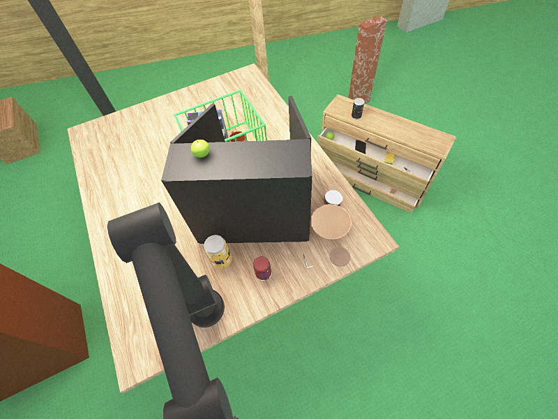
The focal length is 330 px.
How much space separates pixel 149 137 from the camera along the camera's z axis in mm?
1823

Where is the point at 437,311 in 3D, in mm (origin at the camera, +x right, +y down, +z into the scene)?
(961, 615, 1988)

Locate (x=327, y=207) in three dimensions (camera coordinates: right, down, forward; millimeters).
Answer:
(218, -8, 1476)

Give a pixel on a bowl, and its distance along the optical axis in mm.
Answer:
(330,221), 1465 mm

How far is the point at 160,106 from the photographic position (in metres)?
1.96

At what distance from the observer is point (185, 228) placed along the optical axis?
1.50 meters

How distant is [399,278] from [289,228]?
44.53 inches

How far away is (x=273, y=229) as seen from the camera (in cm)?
133.3

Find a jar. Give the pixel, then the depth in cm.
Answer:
(262, 268), 125.6 cm

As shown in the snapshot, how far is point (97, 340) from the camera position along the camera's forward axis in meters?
2.01

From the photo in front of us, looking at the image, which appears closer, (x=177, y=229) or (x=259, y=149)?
(x=259, y=149)

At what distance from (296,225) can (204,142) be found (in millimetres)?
478

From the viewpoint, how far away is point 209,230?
134.2cm

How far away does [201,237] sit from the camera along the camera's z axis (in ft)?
4.59

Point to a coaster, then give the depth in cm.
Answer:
(340,256), 137.3 cm

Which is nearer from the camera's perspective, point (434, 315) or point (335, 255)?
point (335, 255)

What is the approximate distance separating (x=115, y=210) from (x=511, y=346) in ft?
7.41

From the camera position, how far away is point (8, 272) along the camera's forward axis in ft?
5.22

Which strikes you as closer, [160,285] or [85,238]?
[160,285]

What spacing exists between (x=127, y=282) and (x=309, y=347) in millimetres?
1100
